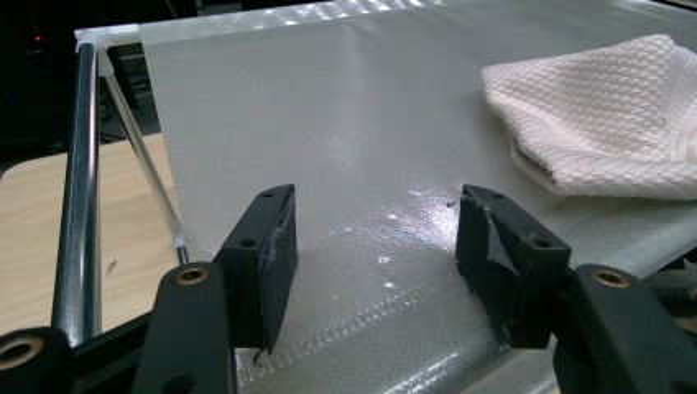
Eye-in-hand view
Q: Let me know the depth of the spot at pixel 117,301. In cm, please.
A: 29.6 centimeters
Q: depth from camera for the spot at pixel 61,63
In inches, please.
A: 62.9 inches
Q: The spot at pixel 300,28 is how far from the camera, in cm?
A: 26.3 centimeters
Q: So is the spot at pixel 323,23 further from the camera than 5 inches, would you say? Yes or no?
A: yes
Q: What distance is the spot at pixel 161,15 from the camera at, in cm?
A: 174.1 centimeters
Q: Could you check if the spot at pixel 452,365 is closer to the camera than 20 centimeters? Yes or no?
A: yes
